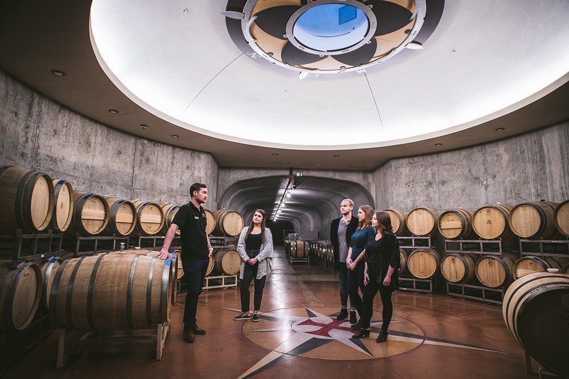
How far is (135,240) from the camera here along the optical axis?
730 centimetres

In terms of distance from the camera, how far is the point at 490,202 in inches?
327

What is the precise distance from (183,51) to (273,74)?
2155mm

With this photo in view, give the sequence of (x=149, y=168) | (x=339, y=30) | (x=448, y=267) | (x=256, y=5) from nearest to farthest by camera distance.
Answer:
(x=256, y=5), (x=339, y=30), (x=448, y=267), (x=149, y=168)

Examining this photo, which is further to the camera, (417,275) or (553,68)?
(417,275)

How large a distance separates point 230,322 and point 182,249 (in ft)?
4.85

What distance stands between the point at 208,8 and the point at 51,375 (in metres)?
5.52

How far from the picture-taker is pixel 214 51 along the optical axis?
6.54 metres

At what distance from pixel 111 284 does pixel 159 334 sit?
27.8 inches

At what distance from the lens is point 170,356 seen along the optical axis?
10.6 ft

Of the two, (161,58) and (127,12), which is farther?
(161,58)

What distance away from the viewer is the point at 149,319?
3.09m

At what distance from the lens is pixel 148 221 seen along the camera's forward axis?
21.3ft

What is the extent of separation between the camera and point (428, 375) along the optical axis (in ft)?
9.37

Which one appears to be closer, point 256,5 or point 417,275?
point 256,5

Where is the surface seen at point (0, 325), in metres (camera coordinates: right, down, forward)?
(-2.74, 1.32, 2.96)

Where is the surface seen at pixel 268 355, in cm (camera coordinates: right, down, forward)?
(-17, 177, 326)

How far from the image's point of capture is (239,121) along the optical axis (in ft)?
28.7

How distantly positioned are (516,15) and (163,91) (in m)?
7.07

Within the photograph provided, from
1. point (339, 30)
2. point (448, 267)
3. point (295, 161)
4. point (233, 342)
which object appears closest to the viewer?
point (233, 342)

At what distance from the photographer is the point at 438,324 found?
4684 mm

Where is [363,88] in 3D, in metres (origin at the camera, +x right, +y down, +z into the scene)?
(2.03, -2.60, 7.91)

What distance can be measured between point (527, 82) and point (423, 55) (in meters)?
2.15
